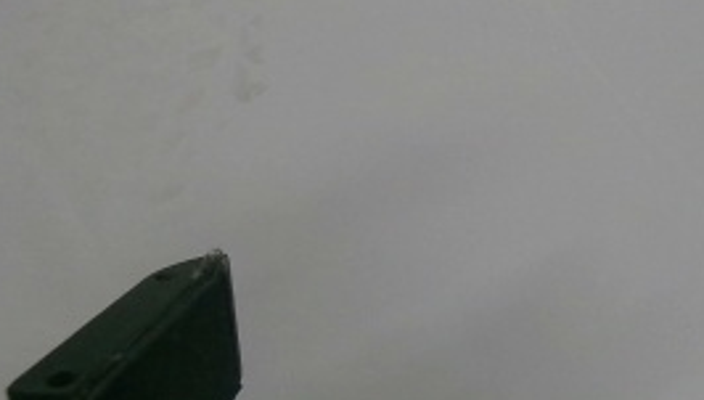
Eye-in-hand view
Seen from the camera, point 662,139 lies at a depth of 206 mm.
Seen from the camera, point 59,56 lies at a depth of 265 mm.
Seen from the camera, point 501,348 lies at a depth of 161 mm.
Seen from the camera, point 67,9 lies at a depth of 287 mm.
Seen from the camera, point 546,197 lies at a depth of 194 mm.
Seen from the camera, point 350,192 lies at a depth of 204 mm.
